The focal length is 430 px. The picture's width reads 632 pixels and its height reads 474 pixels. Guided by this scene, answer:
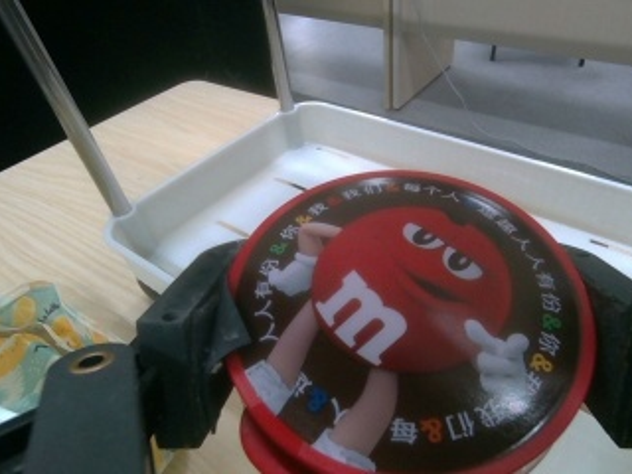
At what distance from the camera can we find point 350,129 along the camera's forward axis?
1.209 ft

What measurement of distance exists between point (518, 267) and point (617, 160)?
1798mm

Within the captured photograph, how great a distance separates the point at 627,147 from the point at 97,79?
5.907ft

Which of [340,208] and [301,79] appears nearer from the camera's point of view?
[340,208]

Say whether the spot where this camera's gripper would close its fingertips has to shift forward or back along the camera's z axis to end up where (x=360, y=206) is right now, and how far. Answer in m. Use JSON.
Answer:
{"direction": "back", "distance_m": 0.019}

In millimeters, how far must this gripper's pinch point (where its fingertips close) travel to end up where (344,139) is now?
282

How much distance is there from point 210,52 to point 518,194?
1391 millimetres

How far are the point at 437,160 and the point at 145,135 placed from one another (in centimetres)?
36.2

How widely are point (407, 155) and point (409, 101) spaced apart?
1741 mm

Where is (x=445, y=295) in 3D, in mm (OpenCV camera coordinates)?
(24, 11, 77)

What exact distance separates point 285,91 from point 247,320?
315mm

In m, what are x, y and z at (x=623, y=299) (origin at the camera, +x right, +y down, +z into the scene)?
(0.053, 0.011, 0.070)

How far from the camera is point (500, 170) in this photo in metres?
0.302

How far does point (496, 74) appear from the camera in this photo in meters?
2.090

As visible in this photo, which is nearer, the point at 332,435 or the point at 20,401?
the point at 332,435

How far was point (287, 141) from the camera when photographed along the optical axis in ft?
1.267

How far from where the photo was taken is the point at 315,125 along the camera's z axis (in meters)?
0.386

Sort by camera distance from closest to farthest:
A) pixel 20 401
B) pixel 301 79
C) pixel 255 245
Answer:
pixel 255 245, pixel 20 401, pixel 301 79

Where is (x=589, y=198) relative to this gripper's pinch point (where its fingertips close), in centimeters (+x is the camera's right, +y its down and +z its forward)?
(16.5, -3.2, 16.1)

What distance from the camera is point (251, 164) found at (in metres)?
0.365

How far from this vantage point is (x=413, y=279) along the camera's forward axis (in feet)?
0.260

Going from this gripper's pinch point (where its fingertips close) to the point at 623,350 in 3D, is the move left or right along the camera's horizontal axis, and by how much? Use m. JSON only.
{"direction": "right", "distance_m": 0.033}

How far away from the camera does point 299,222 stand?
0.297 feet

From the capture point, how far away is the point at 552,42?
1428mm

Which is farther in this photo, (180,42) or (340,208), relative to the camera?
(180,42)

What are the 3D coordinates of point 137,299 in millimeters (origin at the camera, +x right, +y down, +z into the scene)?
(-134, 47, 337)

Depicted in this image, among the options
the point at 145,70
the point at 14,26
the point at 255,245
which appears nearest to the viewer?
the point at 255,245
